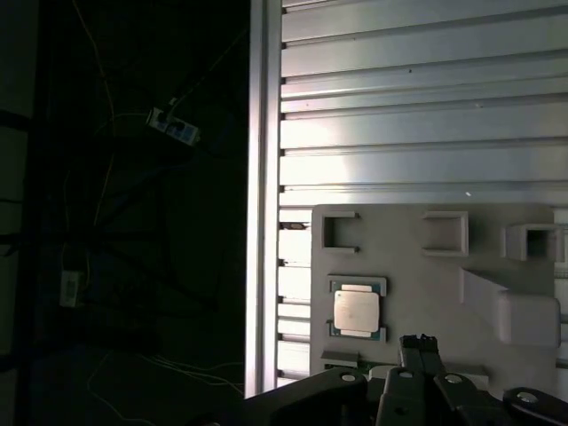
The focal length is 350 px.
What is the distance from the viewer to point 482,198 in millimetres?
320

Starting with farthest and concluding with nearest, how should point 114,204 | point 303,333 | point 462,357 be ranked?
point 114,204, point 303,333, point 462,357

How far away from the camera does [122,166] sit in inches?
55.74

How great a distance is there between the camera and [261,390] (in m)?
0.378

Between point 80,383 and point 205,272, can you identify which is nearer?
point 205,272

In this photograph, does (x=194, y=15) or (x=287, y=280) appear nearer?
(x=287, y=280)

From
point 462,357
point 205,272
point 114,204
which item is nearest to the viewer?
point 462,357

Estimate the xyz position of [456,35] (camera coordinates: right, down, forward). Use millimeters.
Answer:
(163, -172, 324)

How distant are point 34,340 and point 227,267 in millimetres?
961

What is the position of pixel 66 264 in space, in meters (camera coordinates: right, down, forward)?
(-0.915, 0.187, 1.477)

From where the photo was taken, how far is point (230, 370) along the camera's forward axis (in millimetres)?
1220

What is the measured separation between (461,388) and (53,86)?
1.894 meters

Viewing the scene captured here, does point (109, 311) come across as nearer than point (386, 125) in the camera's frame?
No

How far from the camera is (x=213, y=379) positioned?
4.066 ft

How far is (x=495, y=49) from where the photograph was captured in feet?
1.025

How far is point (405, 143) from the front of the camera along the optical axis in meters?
0.340

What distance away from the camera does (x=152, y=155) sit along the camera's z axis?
137.1 cm

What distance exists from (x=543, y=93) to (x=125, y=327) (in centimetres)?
145.5

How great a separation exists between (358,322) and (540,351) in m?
0.153

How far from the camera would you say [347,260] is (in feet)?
1.141

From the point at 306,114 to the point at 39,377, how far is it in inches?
69.38

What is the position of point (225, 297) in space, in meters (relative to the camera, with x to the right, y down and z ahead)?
(-0.199, 0.275, 1.240)

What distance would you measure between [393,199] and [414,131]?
6.7 centimetres
